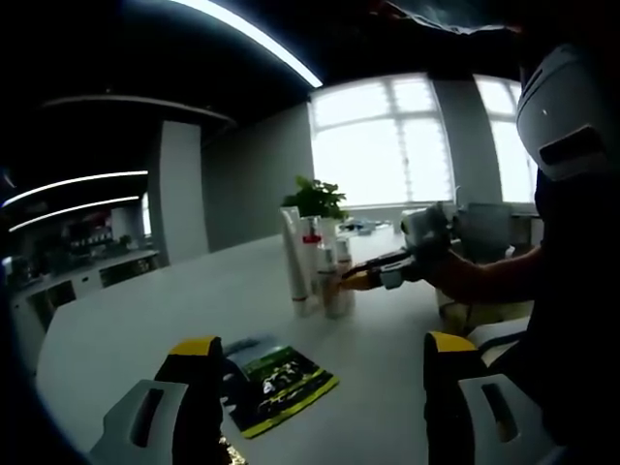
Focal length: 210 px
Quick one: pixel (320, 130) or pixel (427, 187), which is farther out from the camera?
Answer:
pixel (320, 130)
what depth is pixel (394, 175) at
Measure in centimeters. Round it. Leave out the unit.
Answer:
213
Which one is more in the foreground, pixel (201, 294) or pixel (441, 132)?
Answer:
pixel (201, 294)
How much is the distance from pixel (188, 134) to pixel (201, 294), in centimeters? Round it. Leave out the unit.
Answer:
294
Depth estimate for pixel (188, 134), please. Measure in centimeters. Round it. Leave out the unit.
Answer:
222
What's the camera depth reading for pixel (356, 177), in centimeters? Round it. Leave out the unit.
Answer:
230
